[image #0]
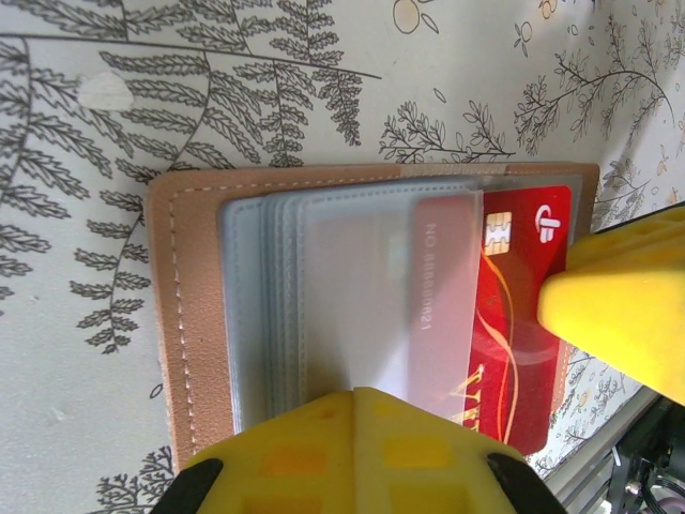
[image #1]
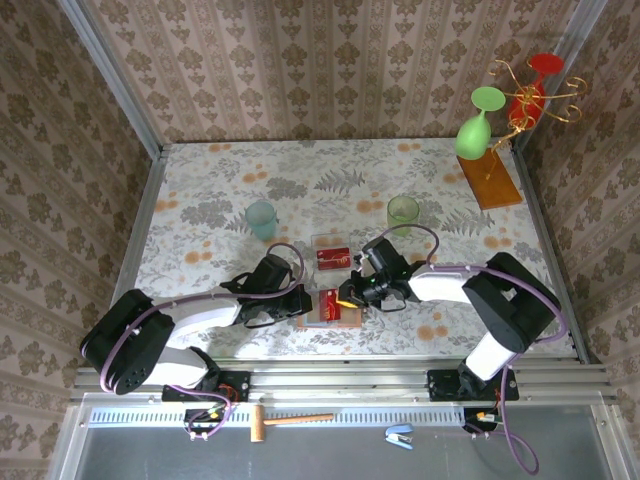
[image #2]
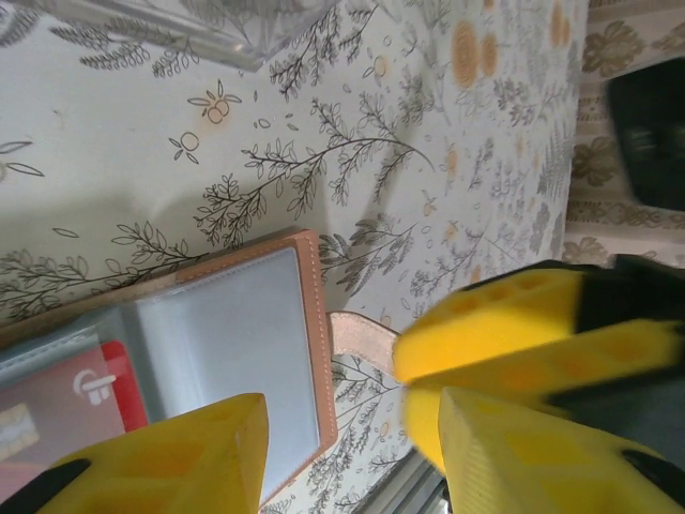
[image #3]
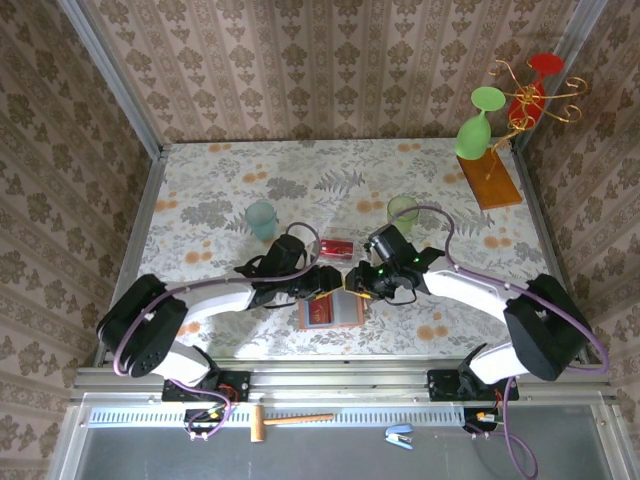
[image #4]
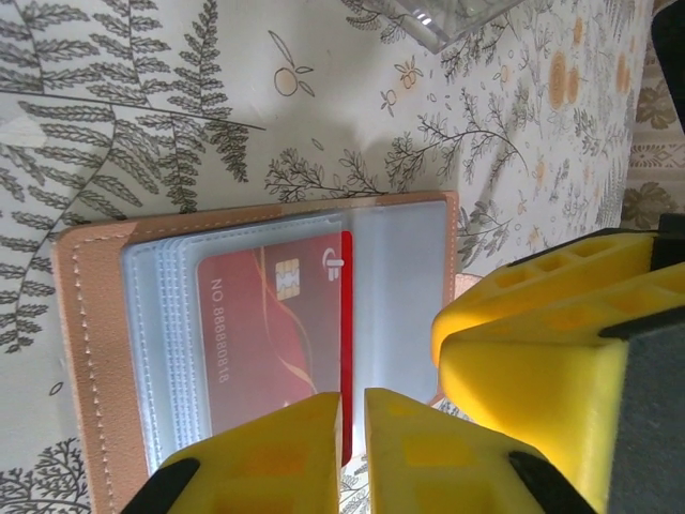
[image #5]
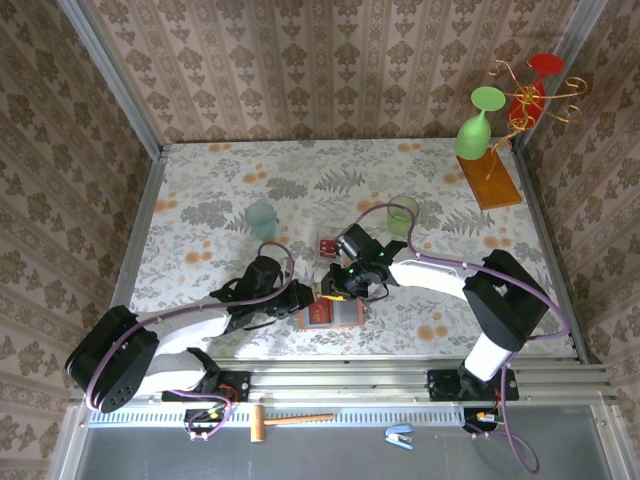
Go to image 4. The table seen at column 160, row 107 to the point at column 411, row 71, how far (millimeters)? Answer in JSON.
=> {"answer_mm": 107}
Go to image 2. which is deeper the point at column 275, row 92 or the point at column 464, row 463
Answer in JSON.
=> {"answer": "point at column 275, row 92"}
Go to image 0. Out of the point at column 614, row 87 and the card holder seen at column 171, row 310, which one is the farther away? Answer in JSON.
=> {"answer": "point at column 614, row 87"}
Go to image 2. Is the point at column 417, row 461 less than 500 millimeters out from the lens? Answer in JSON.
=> {"answer": true}
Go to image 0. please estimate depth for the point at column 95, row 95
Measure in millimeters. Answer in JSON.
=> {"answer_mm": 63}
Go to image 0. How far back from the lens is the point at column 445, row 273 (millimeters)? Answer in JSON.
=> {"answer_mm": 102}
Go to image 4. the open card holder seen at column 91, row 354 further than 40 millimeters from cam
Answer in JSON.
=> {"answer": true}
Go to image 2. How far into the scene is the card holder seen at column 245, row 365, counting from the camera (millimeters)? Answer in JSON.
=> {"answer_mm": 143}
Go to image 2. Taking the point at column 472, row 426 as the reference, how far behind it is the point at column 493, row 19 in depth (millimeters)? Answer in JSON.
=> {"answer_mm": 218}
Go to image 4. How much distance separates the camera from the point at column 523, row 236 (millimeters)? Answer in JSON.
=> {"answer_mm": 291}
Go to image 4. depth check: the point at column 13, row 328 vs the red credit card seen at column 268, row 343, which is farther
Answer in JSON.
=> {"answer": "red credit card seen at column 268, row 343"}
